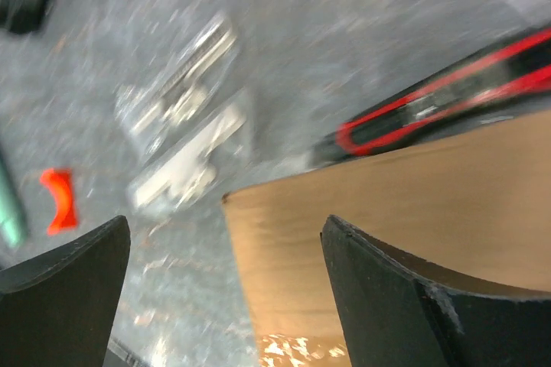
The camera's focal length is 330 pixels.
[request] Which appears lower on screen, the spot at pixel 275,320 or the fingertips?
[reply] The spot at pixel 275,320.
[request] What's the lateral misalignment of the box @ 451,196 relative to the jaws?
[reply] Right 11 cm.
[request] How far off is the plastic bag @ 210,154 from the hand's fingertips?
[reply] 17 cm.
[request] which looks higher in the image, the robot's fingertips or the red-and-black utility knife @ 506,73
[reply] The red-and-black utility knife @ 506,73.
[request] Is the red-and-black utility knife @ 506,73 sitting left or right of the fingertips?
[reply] Right.
